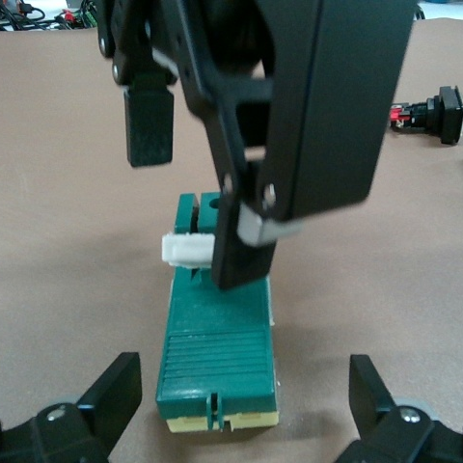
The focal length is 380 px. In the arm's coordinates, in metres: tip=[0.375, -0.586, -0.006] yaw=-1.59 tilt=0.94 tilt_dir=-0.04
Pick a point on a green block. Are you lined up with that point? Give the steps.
Green block: pixel (217, 380)
Spot straight below the gripper: (244, 377)
Offset right in the image ≈ -0.009 m
Offset up in the image ≈ -0.017 m
Image right, in the arm's axes = (cos(yaw), sin(yaw)) = (cos(-1.59), sin(-1.59)) = (-0.019, -1.000)
Image up, in the arm's axes = (-sin(yaw), cos(yaw)) = (1.000, -0.019)
Move = offset right × image right + offset up × image up = -0.009 × (-0.019, -1.000) + (-0.017) × (1.000, -0.019) = (-0.017, 0.009) m
Target = tip + move = (0.375, -0.586) + (-0.017, 0.009) = (0.358, -0.577) m
Length of the move = √((-0.017)² + 0.009²) = 0.019 m
Lined up (within 0.02 m)? 0.019 < 0.02, so yes
